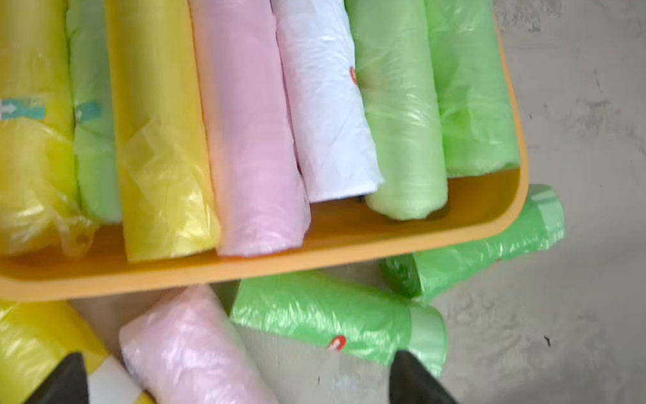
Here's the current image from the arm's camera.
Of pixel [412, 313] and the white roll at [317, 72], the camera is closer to the white roll at [317, 72].
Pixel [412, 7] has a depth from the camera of 25.3 cm.
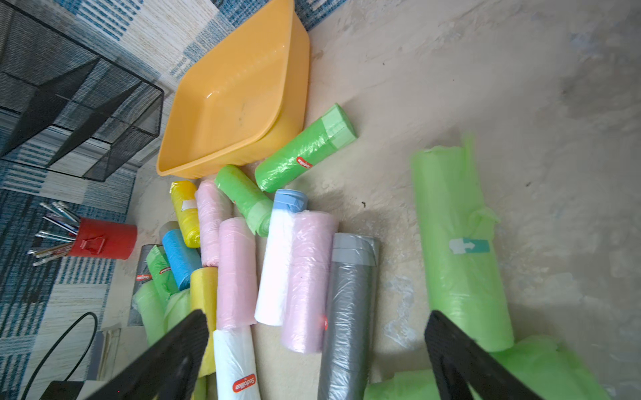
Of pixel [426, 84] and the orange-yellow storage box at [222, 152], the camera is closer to pixel [426, 84].
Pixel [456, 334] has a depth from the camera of 7.9 cm.
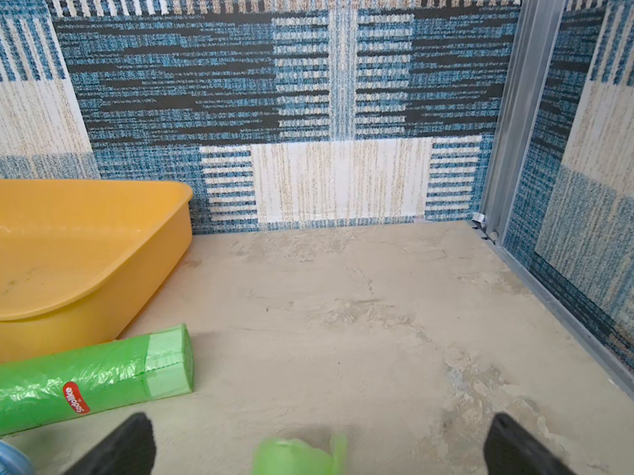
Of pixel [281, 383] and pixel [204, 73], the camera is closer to pixel [281, 383].
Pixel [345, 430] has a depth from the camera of 23.5 cm.
